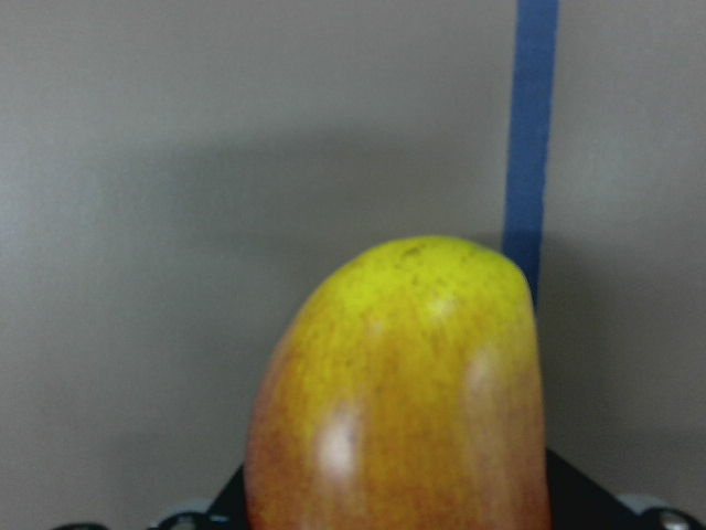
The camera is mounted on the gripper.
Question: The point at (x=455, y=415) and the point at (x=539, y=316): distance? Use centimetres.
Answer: approx 5.9 cm

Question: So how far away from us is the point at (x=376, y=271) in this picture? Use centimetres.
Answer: Roughly 11.1 cm from the viewpoint.

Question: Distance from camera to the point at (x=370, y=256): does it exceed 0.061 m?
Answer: Yes

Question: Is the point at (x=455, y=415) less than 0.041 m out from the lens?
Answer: No

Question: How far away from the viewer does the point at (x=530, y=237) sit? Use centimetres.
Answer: The point at (x=530, y=237) sits about 14.3 cm away.

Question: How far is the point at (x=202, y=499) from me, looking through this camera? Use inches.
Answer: 6.3 in from the camera.

